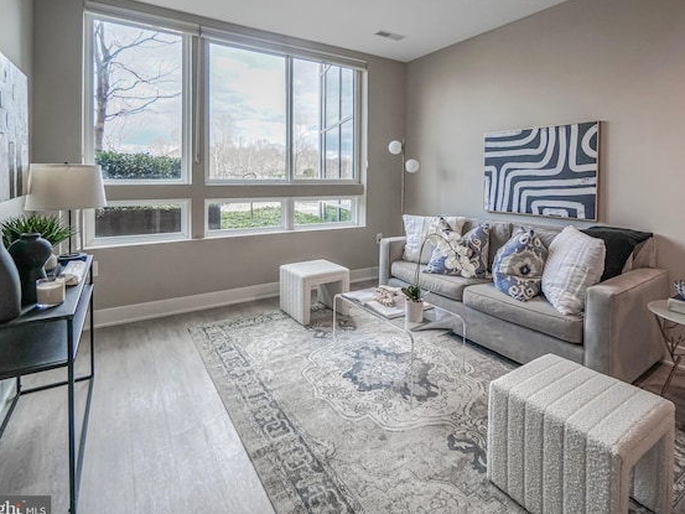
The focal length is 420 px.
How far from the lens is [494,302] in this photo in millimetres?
2949

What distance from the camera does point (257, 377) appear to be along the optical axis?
9.05 feet

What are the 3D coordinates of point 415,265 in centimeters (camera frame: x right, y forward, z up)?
(69, 391, -8)

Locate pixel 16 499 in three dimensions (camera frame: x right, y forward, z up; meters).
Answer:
(-1.26, 1.69, -0.94)

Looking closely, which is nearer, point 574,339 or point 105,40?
point 574,339

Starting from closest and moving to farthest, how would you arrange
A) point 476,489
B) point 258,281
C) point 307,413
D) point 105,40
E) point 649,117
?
point 476,489
point 307,413
point 649,117
point 105,40
point 258,281

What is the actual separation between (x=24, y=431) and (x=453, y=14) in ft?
13.9

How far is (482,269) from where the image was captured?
3.49 m

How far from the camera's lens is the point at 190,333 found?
11.6 ft

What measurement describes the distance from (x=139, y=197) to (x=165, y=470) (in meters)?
2.63

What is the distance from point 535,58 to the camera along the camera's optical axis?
3.63 metres

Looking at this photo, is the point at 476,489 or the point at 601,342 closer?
the point at 476,489

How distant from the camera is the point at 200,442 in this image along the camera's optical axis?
2099mm

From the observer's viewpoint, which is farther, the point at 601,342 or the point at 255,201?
the point at 255,201

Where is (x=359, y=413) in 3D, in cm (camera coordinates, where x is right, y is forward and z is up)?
(10, 232, -86)

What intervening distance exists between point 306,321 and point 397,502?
2106 millimetres

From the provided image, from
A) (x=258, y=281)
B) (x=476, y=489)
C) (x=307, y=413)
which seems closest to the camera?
(x=476, y=489)

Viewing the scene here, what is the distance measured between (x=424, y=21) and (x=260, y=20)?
4.97 feet

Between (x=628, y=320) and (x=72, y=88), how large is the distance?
432 centimetres

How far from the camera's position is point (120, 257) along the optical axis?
12.3 ft

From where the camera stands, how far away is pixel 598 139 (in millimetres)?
3176

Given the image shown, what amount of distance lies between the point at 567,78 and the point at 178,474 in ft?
12.6

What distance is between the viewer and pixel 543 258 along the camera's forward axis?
302 cm
